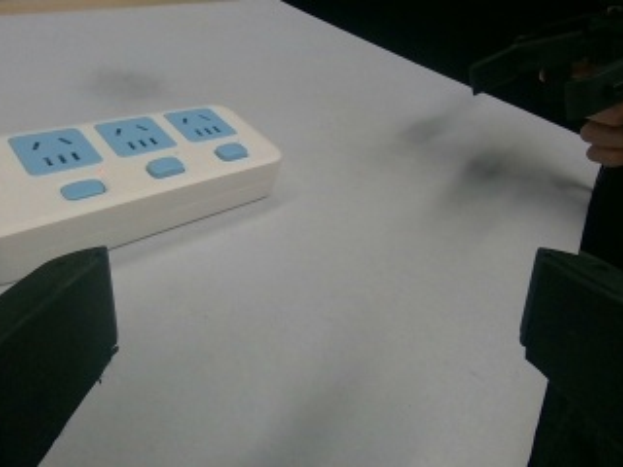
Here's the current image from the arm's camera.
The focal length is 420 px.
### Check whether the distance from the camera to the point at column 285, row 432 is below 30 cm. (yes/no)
yes

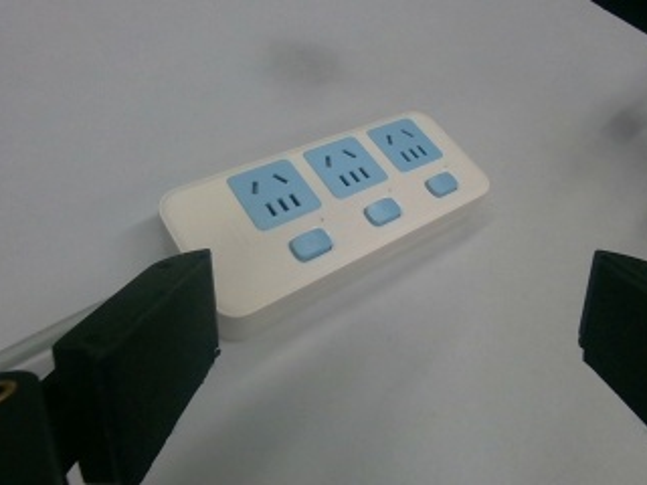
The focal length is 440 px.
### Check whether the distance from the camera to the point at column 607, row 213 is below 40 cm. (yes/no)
yes

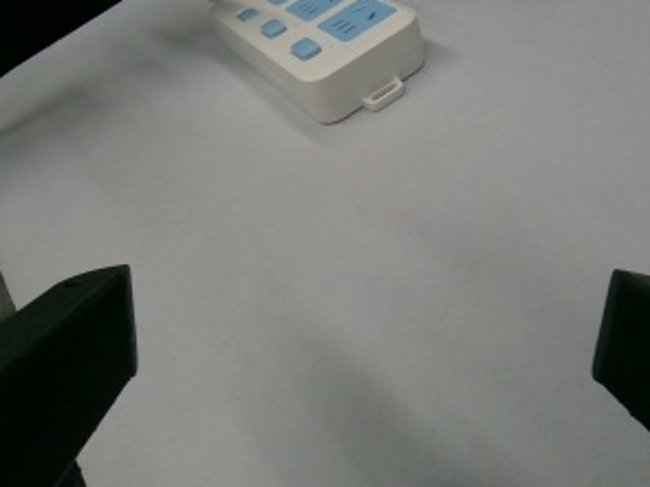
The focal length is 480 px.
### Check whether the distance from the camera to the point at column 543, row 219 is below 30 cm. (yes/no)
yes

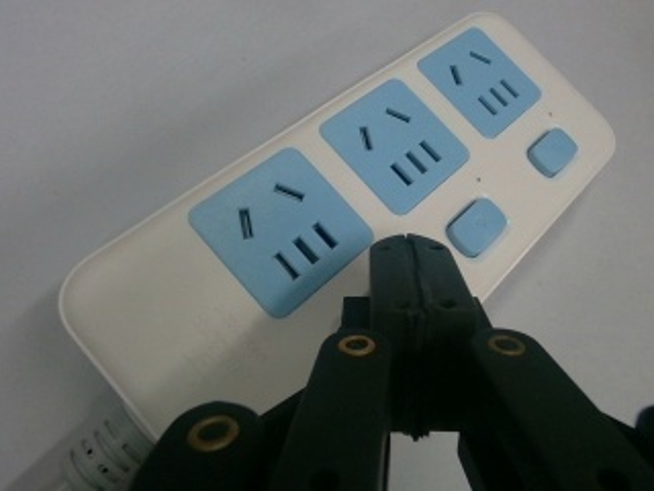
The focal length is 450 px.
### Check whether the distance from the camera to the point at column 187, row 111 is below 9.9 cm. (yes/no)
no

